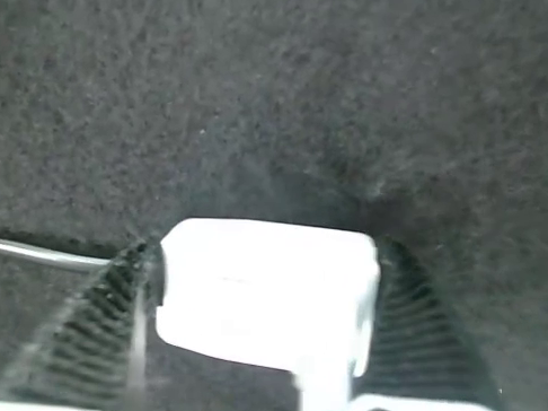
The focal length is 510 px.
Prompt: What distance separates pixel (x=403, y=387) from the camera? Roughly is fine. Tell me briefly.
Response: Roughly 8 cm.

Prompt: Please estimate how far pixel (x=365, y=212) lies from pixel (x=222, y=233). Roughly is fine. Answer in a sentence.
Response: I get 3 cm.

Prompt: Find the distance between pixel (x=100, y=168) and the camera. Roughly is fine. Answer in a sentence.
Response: It's roughly 12 cm from the lens.

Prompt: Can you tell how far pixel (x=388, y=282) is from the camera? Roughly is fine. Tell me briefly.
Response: 11 cm from the camera.

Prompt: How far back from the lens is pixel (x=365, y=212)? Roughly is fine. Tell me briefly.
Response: 12 cm.

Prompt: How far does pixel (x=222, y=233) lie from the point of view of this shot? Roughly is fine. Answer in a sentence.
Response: It's roughly 12 cm from the lens.

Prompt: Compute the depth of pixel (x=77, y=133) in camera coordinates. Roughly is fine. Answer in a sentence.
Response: It's 11 cm away.

